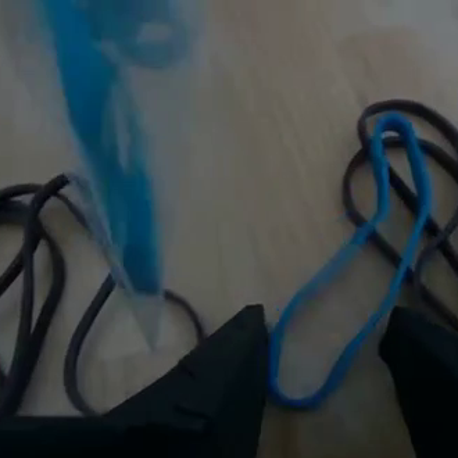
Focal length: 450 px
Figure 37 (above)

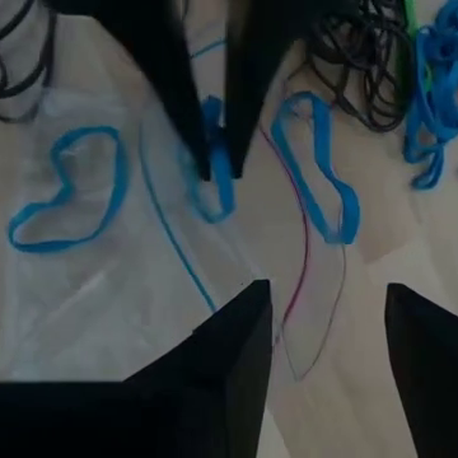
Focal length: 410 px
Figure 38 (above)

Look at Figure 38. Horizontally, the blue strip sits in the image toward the left.
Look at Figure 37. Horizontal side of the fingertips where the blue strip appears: right
